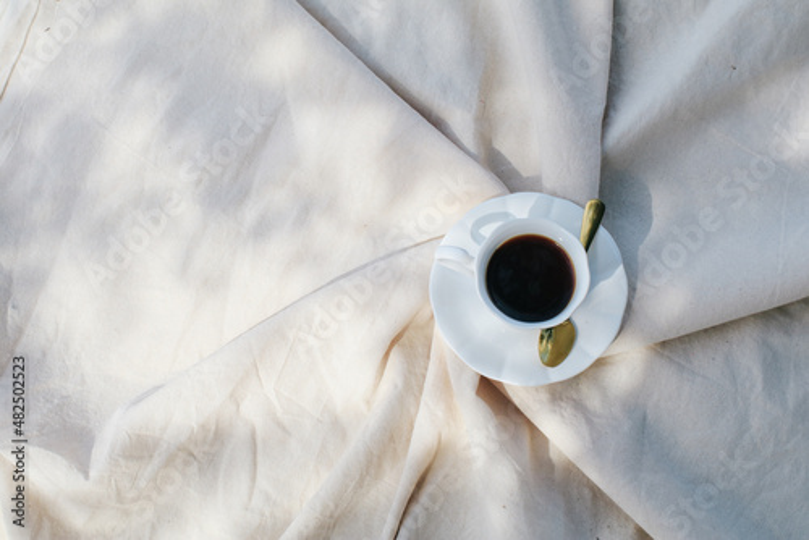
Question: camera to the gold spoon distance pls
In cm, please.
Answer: ~76.1 cm.

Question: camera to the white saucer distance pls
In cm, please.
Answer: ~78.2 cm.

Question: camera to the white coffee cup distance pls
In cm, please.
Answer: ~75.7 cm.

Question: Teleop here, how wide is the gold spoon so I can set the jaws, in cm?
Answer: ~2.3 cm.

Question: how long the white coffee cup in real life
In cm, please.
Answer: ~11.3 cm.

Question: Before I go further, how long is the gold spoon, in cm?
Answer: ~12.8 cm.

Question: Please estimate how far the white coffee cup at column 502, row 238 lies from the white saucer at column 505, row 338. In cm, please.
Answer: ~7.9 cm.

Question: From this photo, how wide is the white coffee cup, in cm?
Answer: ~7.8 cm.

